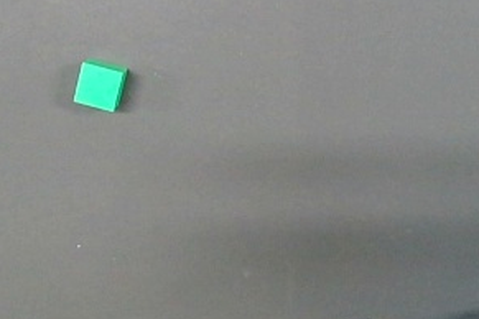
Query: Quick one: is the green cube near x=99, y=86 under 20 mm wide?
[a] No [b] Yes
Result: [a]
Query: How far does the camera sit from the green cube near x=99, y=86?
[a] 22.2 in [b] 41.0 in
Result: [a]
